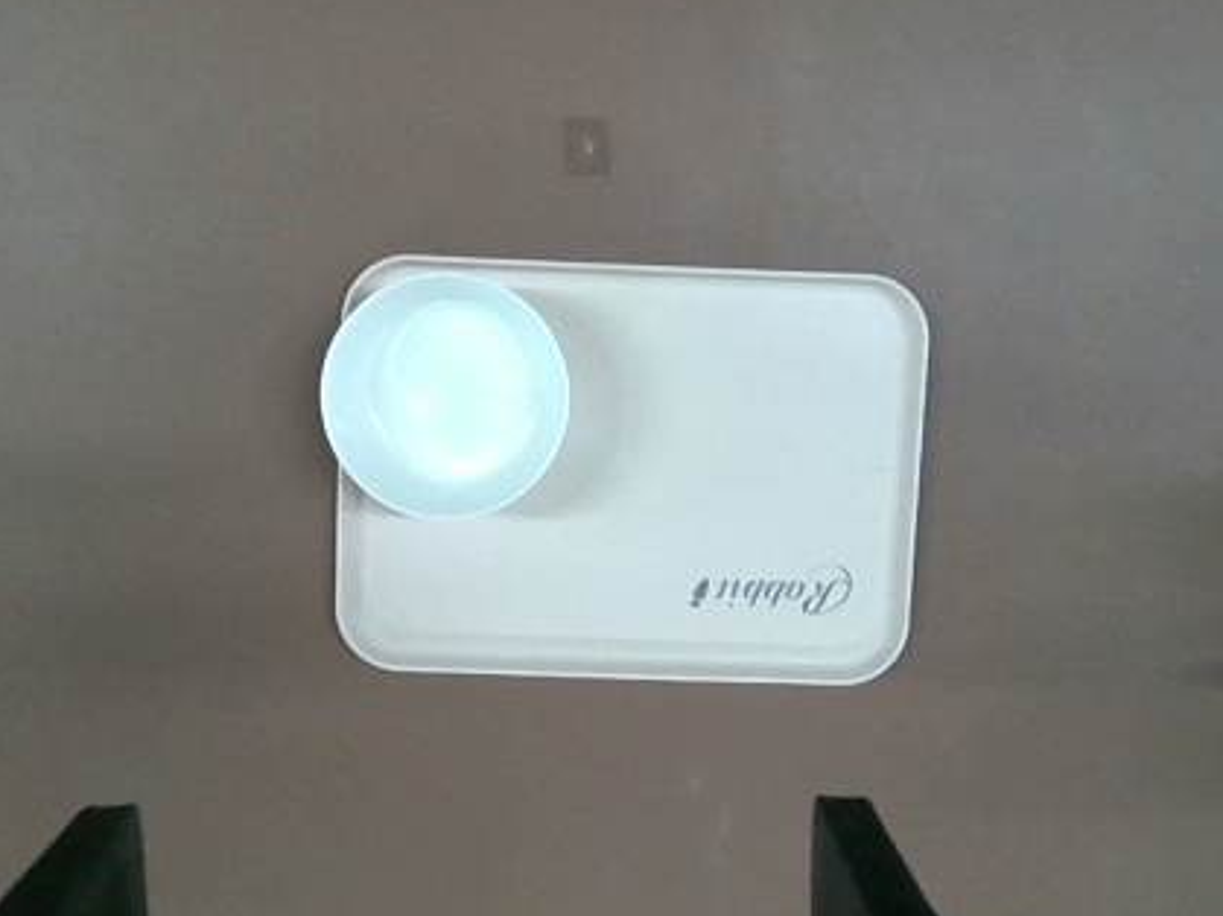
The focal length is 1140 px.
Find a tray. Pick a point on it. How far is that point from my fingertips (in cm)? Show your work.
Where the fingertips would meet: at (483, 822), depth ≈ 16.4 cm
Tray: at (780, 412), depth ≈ 60.0 cm
Ahead = object depth - fingertip depth = 60.0 - 16.4 = 43.6 cm
Right of the fingertips ≈ 13.0 cm
Down from the fingertips ≈ -5.3 cm
Distance = √(ahead² + right² + down²) = √(43.6² + 13.0² + (-5.3)²) = 45.8 cm
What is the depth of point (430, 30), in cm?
58.1
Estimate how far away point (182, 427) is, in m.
0.595
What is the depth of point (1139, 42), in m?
0.589
